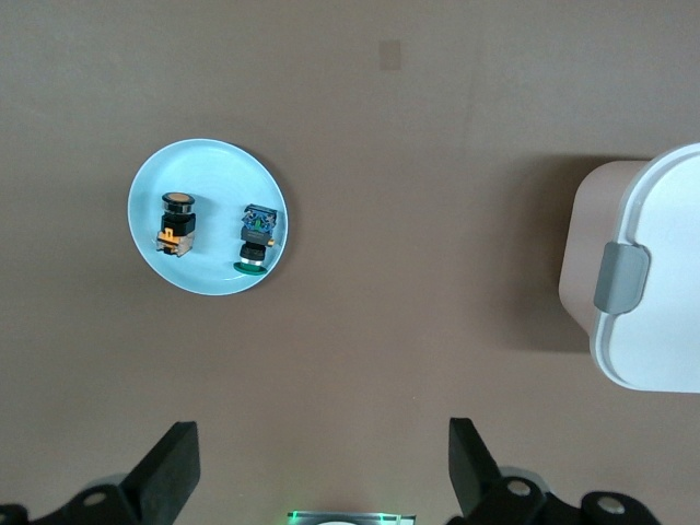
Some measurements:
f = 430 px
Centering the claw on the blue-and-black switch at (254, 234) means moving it 10.4 centimeters left and 7.1 centimeters up.
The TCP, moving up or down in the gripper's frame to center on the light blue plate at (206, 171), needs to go 14.5 centimeters up.
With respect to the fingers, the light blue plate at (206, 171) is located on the left.
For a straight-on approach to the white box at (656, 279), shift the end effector 28.0 centimeters right and 3.3 centimeters up.
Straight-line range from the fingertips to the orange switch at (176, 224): 37.5 centimeters.
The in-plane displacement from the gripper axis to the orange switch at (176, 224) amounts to 18.7 centimeters left and 8.2 centimeters up.
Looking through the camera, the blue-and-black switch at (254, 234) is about 48.5 centimeters away.
